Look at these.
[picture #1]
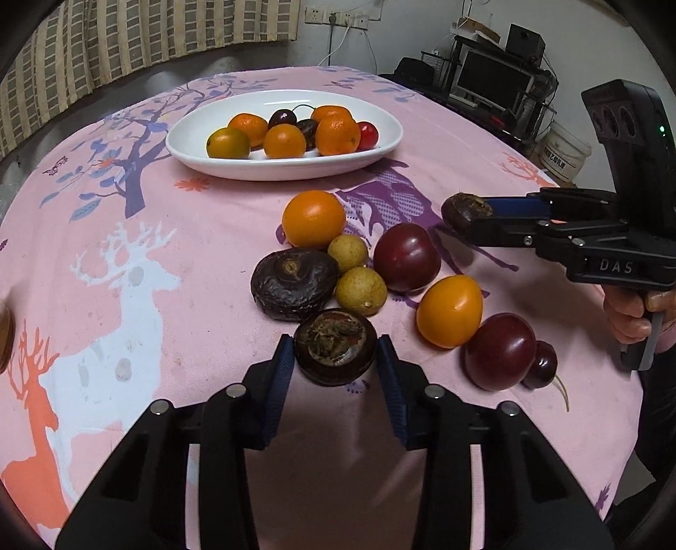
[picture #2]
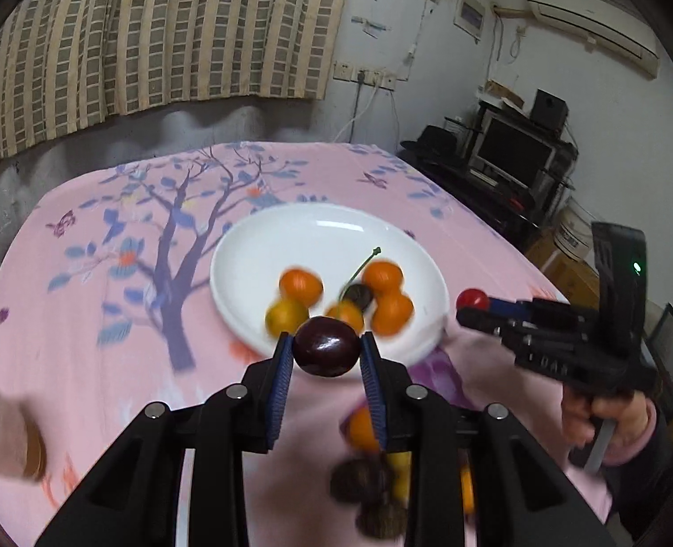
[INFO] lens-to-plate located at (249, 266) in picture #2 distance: 0.29 metres.
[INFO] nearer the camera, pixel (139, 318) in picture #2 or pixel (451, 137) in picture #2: Pixel (139, 318) in picture #2.
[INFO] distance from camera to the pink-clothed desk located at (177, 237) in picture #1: 0.16 metres.
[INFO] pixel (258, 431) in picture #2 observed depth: 0.06 metres.
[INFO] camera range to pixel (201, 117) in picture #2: 0.79 metres.
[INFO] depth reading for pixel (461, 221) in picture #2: 0.48 metres.
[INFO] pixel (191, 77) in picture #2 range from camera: 0.63 metres.
